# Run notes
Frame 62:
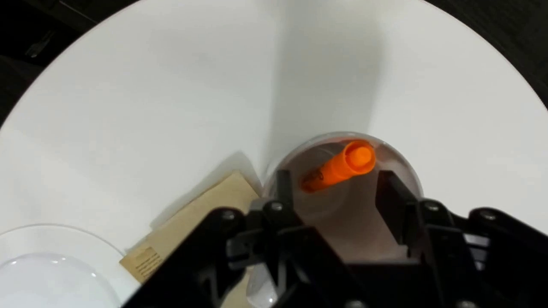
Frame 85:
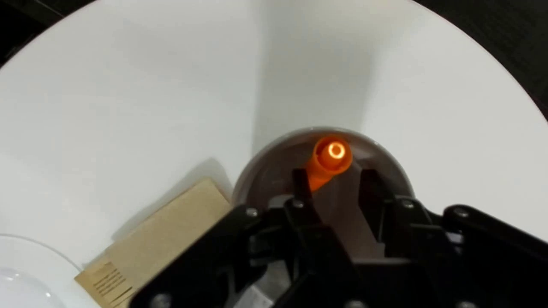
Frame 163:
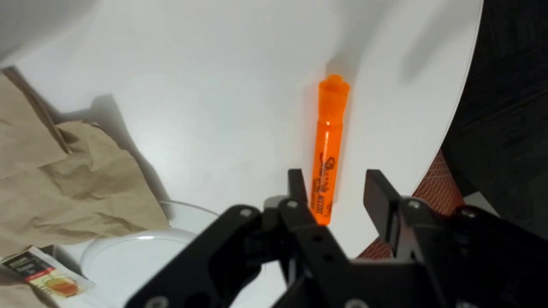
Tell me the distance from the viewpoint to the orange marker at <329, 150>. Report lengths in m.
0.201 metres
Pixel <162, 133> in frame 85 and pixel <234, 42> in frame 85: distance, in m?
0.098 metres
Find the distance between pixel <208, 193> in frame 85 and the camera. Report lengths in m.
0.241 metres
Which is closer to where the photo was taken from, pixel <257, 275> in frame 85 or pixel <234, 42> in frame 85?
pixel <257, 275> in frame 85
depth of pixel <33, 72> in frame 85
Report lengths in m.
0.258 metres
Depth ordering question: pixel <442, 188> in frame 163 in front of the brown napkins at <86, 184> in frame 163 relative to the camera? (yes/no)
no
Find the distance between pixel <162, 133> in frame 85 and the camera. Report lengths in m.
0.262 metres
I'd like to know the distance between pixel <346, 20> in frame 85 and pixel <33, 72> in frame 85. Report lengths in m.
0.264 metres
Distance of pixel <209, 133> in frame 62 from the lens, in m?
0.285 metres
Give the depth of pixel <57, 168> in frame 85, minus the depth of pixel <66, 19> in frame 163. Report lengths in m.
0.094 metres
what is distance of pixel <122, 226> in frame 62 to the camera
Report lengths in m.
0.284 metres
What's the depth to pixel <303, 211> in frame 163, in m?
0.122 metres
